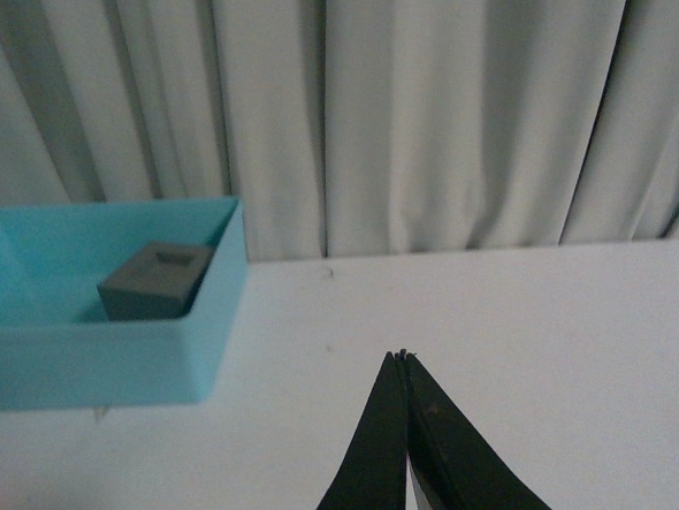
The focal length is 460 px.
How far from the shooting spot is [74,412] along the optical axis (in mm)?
411

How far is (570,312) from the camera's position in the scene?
1.679ft

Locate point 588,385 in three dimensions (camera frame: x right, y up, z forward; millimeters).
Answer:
(233, -122, 421)

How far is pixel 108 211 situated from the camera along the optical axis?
1.818ft

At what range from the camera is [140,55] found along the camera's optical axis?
46.8 centimetres

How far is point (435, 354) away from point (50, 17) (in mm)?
497

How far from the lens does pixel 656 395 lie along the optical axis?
0.408 metres

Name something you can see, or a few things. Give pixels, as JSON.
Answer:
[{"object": "box", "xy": [104, 359]}]

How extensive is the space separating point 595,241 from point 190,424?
1.856 ft

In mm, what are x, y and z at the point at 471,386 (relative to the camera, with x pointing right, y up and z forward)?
(124, -123, 426)

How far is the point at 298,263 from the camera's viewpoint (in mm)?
616

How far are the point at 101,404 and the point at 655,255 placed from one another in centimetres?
68.1

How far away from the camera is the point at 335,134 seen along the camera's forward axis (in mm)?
517

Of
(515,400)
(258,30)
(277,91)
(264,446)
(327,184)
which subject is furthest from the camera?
(327,184)

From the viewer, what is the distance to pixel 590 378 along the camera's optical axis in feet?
1.409

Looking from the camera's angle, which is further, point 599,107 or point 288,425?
point 599,107

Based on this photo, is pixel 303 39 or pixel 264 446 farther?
pixel 303 39

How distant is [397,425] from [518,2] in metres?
0.503
